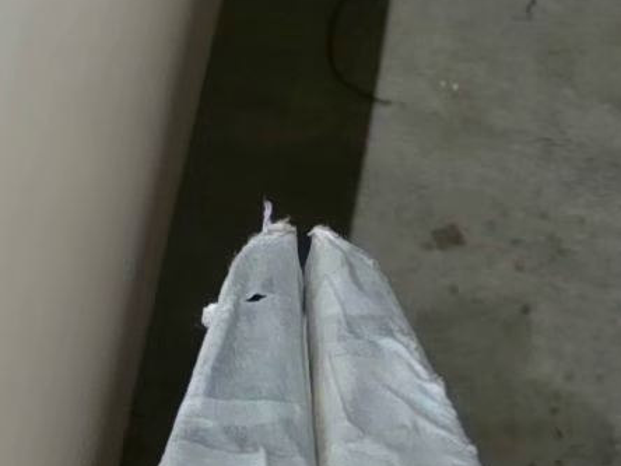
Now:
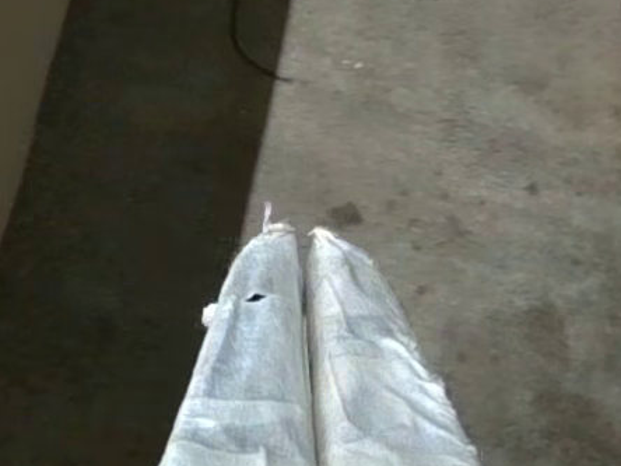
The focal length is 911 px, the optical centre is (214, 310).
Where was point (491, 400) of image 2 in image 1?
[597, 419]
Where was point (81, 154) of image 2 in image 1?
[184, 180]
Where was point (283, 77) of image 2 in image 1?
[381, 100]
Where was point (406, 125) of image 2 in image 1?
[504, 145]
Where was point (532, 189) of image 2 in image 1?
out of view
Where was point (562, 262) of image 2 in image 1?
out of view
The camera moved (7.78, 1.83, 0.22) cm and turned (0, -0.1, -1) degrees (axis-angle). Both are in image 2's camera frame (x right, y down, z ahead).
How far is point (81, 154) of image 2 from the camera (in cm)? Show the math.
In image 1: (184, 180)
Lens distortion: small
Corrected for the turn = (184, 180) rotated by (0, 0.1, 1) degrees = (188, 180)
Shift in x = 188 - 81 = 107 px
Pixels from centre = 188 - 214 = -26 px
Depth = (focal length · move right - pixels from centre · move ahead) / shift = (911 · 7.78 - (-26) · 0.22) / 107 = (7087.58 - (-5.72)) / 107 = 7093.3 / 107 = 66.3 cm
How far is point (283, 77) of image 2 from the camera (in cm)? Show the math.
In image 1: (381, 100)
Lens distortion: small
Corrected for the turn = (381, 100) rotated by (0, 0.1, 1) degrees = (386, 103)
Shift in x = 386 - 283 = 103 px
Pixels from centre = 386 - 214 = 172 px
Depth = (focal length · move right - pixels from centre · move ahead) / shift = (911 · 7.78 - 172 · 0.22) / 103 = (7087.58 - 37.84) / 103 = 7049.74 / 103 = 68.4 cm
